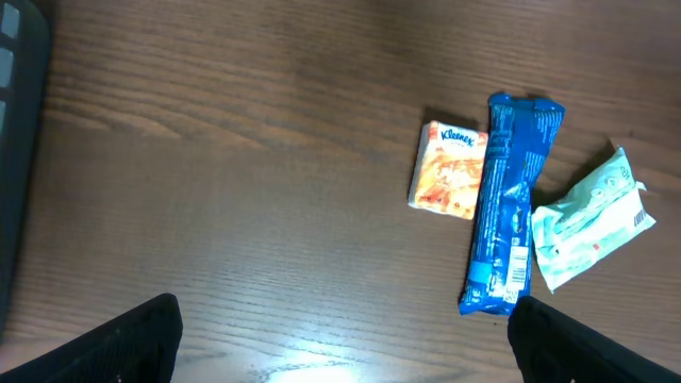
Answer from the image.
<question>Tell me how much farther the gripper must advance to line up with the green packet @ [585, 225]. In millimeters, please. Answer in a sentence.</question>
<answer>Projected onto the approach axis, the distance from the fingertips to the green packet @ [585, 225] comes to 171mm.</answer>
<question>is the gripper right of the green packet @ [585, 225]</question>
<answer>no</answer>
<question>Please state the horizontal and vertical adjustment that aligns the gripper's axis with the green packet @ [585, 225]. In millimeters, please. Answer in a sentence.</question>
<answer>The alignment correction needed for the green packet @ [585, 225] in the tool frame is 200mm to the right and 76mm down.</answer>
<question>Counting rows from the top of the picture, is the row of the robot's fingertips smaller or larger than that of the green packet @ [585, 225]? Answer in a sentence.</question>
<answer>The row number is larger for the robot's fingertips.</answer>
